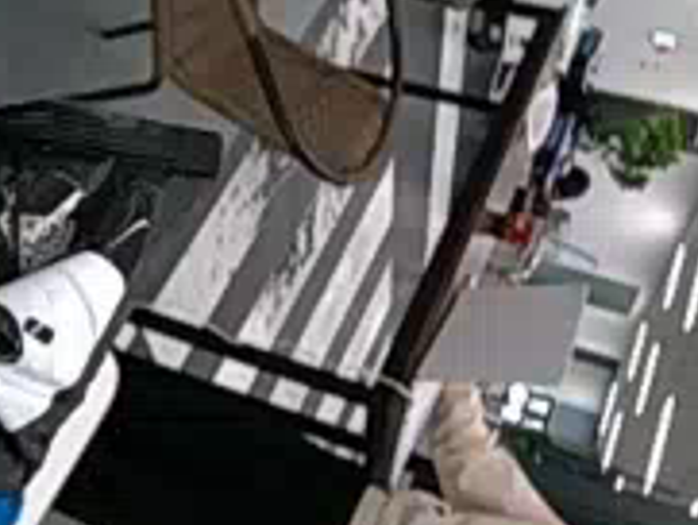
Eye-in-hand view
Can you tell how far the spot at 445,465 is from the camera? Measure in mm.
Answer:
The camera is 1741 mm from the spot at 445,465.
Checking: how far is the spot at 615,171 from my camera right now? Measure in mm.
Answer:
It's about 9981 mm away.
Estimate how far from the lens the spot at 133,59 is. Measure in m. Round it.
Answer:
Around 2.13 m.
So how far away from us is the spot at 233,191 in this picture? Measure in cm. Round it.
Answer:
The spot at 233,191 sits about 295 cm away.
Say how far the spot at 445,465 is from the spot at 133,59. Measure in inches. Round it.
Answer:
They're about 50 in apart.
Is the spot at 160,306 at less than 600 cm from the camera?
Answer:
yes
